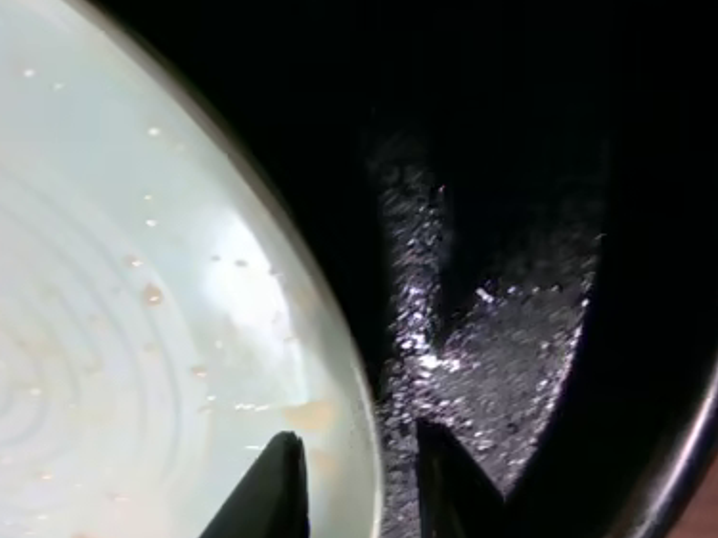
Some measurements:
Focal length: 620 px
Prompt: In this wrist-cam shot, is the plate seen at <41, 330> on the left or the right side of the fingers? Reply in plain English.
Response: The plate seen at <41, 330> is positioned to the gripper's left.

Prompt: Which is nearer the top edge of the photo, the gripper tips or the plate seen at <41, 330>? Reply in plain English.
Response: The plate seen at <41, 330> is nearer the top of the photo than the gripper tips.

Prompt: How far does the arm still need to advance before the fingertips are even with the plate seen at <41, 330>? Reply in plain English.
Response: Depth-wise, along the approach, the plate seen at <41, 330> lies in front of the fingers by 34 mm.

